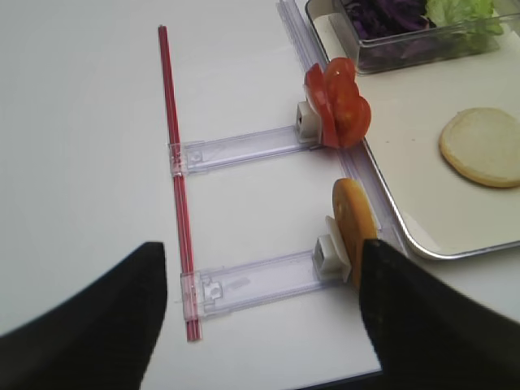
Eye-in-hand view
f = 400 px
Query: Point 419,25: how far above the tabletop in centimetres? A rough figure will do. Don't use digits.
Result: Three centimetres
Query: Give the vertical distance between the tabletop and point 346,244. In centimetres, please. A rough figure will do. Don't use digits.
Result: Five centimetres
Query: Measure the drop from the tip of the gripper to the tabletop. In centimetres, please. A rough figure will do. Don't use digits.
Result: Twenty-one centimetres
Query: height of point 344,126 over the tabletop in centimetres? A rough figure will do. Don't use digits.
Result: Four centimetres
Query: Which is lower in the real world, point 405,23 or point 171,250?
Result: Point 171,250
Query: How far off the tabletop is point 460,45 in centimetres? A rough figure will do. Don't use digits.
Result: Two centimetres
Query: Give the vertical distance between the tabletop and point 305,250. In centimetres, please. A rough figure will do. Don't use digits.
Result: Zero centimetres
